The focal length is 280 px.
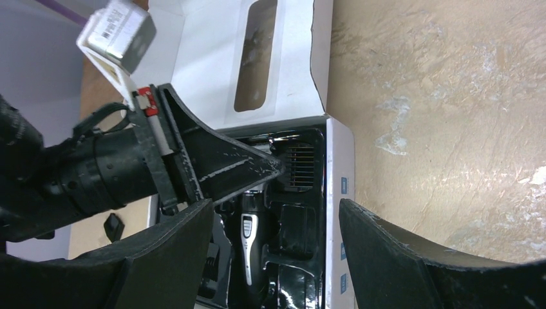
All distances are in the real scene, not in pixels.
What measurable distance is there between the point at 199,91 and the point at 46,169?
0.213 meters

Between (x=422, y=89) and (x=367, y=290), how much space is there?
0.224m

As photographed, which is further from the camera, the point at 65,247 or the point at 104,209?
the point at 65,247

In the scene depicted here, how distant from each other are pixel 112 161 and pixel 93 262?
0.508 feet

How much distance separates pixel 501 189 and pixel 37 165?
0.335 meters

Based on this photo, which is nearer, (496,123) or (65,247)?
(496,123)

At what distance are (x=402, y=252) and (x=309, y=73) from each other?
223 mm

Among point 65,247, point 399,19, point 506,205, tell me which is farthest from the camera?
point 65,247

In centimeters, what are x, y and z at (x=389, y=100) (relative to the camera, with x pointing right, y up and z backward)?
(11.2, 5.8, -27.9)

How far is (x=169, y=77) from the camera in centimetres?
41.3

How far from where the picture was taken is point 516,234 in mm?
212

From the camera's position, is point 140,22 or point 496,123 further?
point 496,123

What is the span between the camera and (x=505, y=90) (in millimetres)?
227

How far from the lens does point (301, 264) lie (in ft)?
0.852

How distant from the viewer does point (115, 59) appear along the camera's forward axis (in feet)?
0.611

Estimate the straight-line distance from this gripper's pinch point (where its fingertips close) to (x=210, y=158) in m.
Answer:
0.099

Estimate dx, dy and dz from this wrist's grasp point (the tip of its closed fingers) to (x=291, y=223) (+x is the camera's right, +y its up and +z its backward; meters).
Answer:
(0.015, -0.037, -0.125)

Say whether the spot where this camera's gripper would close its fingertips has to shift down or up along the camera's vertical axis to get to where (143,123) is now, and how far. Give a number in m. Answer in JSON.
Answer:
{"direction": "up", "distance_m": 0.050}

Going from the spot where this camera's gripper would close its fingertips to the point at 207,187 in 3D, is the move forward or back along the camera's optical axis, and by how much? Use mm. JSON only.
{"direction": "forward", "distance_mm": 78}

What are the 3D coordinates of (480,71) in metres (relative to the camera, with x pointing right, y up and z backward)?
(0.174, 0.076, -0.239)

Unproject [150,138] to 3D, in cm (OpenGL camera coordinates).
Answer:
(-8.7, 1.4, -19.1)

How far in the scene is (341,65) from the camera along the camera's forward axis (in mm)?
315

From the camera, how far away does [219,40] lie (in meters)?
0.372

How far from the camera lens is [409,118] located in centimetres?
26.7

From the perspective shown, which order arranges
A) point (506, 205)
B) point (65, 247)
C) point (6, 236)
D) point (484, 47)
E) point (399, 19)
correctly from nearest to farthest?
1. point (6, 236)
2. point (506, 205)
3. point (484, 47)
4. point (399, 19)
5. point (65, 247)

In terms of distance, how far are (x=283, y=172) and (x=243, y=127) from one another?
0.229 ft

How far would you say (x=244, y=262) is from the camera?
29.8 cm
